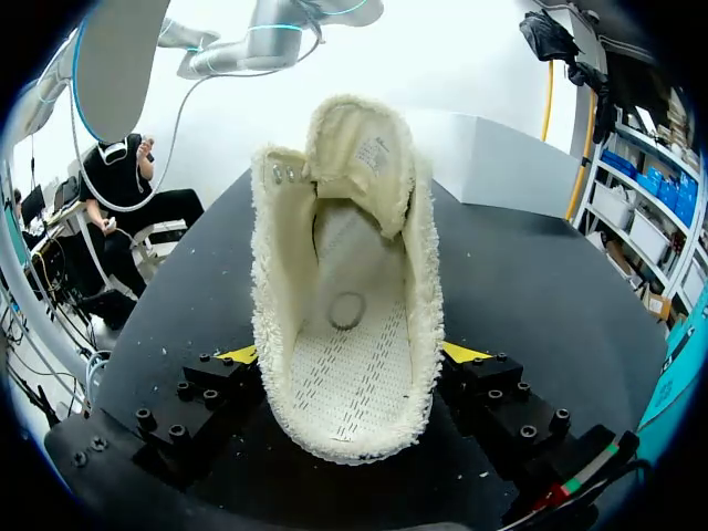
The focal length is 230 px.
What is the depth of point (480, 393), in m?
0.062
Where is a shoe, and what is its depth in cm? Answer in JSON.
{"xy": [347, 295], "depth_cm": 14.3}
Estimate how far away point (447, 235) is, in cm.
24.5
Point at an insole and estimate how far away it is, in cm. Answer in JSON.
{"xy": [350, 375], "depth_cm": 10.3}
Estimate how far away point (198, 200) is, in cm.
105.2
